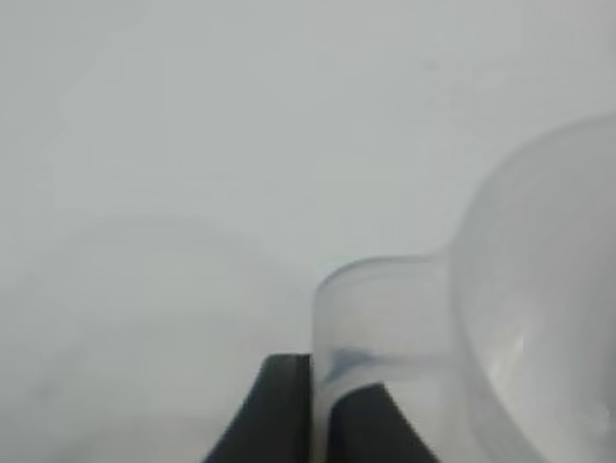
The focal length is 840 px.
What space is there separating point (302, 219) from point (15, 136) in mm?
104

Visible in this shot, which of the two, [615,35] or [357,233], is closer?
[357,233]

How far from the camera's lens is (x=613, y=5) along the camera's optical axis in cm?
34.7

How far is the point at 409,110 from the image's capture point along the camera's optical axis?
0.971 ft

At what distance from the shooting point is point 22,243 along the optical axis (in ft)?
0.826

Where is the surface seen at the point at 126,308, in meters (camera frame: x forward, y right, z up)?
(0.235, -0.050, -0.021)

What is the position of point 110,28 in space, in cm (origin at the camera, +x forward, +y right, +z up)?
(33.1, -7.7, 8.0)

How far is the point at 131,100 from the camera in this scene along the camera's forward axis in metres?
0.299

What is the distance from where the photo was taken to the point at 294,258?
0.248 m

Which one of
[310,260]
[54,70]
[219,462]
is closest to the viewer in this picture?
[219,462]

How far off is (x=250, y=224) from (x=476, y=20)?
0.473 feet

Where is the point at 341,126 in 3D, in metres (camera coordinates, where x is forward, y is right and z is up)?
(0.290, 0.012, 0.036)

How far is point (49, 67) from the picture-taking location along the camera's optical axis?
1.025 feet

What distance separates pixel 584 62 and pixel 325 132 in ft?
0.355

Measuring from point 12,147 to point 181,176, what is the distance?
0.193 ft

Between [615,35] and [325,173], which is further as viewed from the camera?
[615,35]

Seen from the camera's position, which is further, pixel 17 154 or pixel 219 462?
pixel 17 154

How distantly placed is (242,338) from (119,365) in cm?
3.2

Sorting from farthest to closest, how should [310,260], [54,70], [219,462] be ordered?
1. [54,70]
2. [310,260]
3. [219,462]

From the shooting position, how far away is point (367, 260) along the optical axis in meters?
0.245

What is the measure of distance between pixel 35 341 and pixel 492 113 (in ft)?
0.555

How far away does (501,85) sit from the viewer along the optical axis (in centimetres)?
30.7

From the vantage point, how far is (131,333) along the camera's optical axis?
229 millimetres
